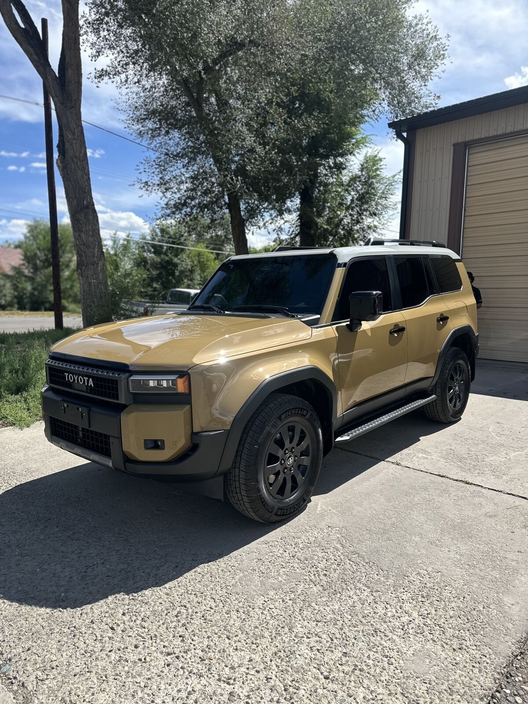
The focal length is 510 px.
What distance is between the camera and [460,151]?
33.9 ft

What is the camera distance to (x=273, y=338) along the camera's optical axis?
3379mm

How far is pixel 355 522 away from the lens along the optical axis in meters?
3.45

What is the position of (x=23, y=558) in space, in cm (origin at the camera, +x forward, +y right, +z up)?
(307, -145, -125)

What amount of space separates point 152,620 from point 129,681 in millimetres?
378

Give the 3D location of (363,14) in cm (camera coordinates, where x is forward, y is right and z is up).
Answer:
(1516, 297, 1009)

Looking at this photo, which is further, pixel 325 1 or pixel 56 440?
pixel 325 1

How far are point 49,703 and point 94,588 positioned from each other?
74 cm

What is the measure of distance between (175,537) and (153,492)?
0.73 metres

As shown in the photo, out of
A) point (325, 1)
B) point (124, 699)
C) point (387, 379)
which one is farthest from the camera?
point (325, 1)

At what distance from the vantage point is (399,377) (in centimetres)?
458

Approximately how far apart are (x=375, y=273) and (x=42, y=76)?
9018 millimetres

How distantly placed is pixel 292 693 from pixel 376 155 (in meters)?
21.8

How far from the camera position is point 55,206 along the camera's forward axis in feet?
49.1

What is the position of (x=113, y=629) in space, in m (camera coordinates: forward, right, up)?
(2.44, -0.72, -1.33)

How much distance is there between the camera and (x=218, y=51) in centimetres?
1236

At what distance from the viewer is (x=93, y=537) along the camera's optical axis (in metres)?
3.31

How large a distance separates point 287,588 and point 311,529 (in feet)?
2.22

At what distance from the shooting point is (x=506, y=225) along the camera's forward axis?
9.88m

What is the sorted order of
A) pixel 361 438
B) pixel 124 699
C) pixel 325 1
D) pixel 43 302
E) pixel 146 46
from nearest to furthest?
1. pixel 124 699
2. pixel 361 438
3. pixel 146 46
4. pixel 325 1
5. pixel 43 302

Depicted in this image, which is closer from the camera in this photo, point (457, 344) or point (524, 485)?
point (524, 485)

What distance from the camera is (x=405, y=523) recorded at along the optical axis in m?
3.43

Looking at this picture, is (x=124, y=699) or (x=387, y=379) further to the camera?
(x=387, y=379)
